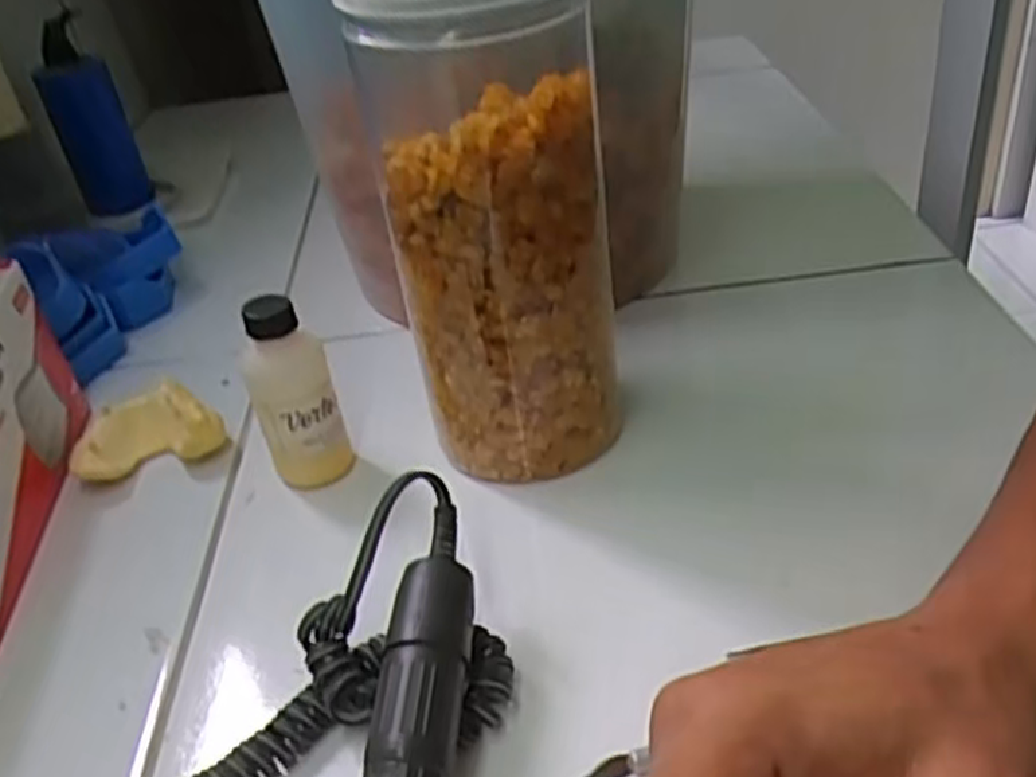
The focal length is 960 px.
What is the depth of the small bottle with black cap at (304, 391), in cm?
42.5
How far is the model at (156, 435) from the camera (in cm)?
47.0
